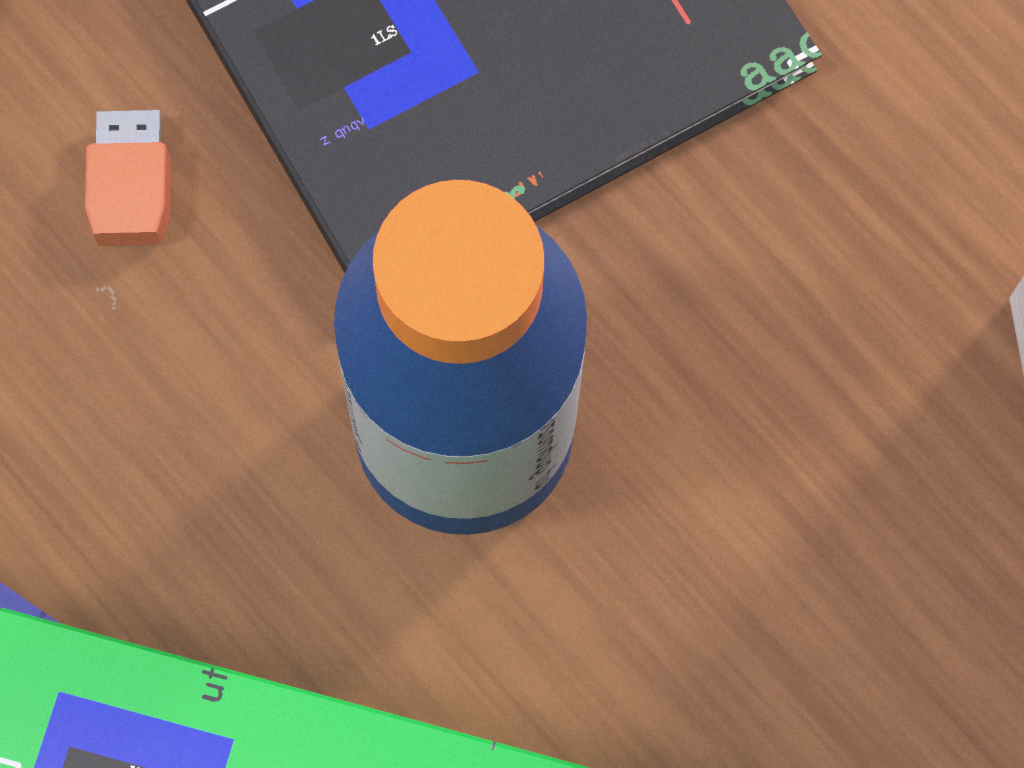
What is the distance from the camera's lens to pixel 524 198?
1.745 feet

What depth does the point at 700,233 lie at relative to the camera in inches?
21.26

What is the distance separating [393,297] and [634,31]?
0.482 ft

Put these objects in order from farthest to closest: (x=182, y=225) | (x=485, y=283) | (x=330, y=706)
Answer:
(x=182, y=225), (x=330, y=706), (x=485, y=283)

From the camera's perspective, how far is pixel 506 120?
537 mm

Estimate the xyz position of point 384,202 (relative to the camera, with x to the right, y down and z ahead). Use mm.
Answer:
(-28, -40, 531)

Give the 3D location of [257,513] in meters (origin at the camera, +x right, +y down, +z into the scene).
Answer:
(-0.055, 0.028, 0.520)

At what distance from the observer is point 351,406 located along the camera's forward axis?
474 millimetres

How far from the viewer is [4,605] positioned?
51.4 centimetres

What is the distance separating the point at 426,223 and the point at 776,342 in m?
0.13

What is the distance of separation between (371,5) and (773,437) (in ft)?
0.44

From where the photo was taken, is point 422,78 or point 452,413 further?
point 422,78

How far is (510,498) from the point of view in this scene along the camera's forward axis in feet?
1.63

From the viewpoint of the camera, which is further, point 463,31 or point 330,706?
point 463,31

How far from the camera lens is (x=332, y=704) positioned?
0.45m

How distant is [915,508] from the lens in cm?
52.2

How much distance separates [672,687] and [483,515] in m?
0.05
